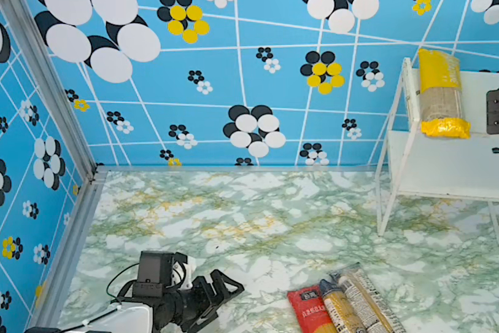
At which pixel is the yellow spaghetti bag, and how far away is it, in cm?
(442, 114), 80.0 cm
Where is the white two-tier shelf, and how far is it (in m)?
(455, 170), 1.043 m
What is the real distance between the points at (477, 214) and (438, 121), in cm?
43.2
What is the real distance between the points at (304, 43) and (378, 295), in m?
0.568
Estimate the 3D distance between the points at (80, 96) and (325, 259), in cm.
70.4
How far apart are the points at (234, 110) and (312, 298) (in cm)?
50.4
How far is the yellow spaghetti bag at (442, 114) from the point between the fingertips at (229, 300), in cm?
54.2
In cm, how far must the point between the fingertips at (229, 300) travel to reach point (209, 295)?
10.2
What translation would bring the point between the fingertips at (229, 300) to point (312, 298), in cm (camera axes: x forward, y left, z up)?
2.0, -17.1, 0.0
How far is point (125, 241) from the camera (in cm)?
108.8
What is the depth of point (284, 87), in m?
1.086
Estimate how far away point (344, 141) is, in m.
1.214
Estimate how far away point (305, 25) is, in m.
0.959
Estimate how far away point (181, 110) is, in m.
1.130
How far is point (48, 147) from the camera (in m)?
1.073
